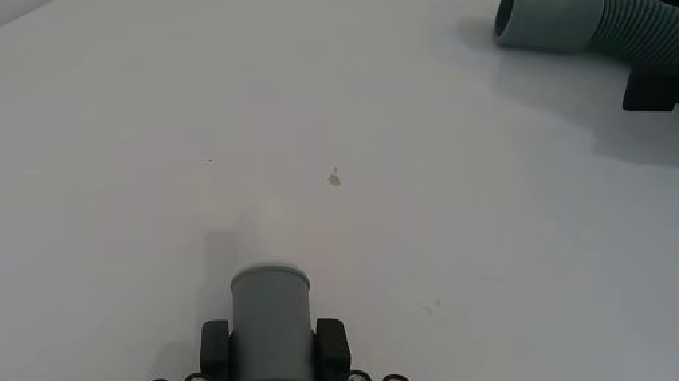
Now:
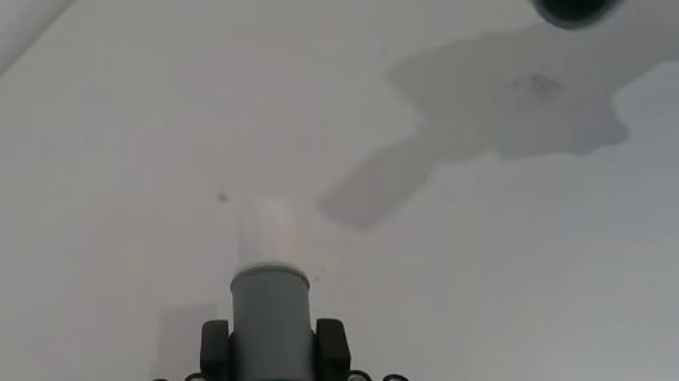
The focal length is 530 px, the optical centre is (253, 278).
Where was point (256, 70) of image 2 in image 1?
[412, 59]
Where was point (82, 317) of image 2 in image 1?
[143, 270]
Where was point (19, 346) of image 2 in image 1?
[58, 281]
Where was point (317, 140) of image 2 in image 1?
[468, 155]
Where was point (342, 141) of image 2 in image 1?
[498, 165]
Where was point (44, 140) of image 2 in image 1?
[153, 61]
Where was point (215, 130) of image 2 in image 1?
[350, 109]
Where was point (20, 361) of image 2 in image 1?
[54, 299]
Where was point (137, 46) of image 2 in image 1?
out of view
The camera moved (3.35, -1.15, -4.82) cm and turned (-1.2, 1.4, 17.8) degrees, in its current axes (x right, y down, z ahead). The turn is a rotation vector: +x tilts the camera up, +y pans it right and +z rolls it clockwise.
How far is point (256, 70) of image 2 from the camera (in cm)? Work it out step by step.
In image 1: (412, 59)
Lens distortion: small
Corrected for the turn = (412, 59) rotated by (1.2, -1.4, -17.8) degrees = (323, 11)
Shift in x = 323 − 256 = 67 px
Pixels from centre = 323 − 253 = 70 px
Depth = (focal length × move right − pixels from centre × move ahead) ÷ shift = (530 × 3.35 − 70 × (-4.82)) ÷ 67 = (1775.5 − (-337.4)) ÷ 67 = 2112.9 ÷ 67 = 31.5 cm
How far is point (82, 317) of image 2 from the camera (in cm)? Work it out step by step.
In image 1: (143, 270)
Lens distortion: small
Corrected for the turn = (143, 270) rotated by (1.2, -1.4, -17.8) degrees = (131, 295)
Shift in x = 131 − 82 = 49 px
Pixels from centre = 131 − 253 = -122 px
Depth = (focal length × move right − pixels from centre × move ahead) ÷ shift = (530 × 3.35 − (-122) × (-4.82)) ÷ 49 = (1775.5 − 588.04) ÷ 49 = 1187.46 ÷ 49 = 24.2 cm
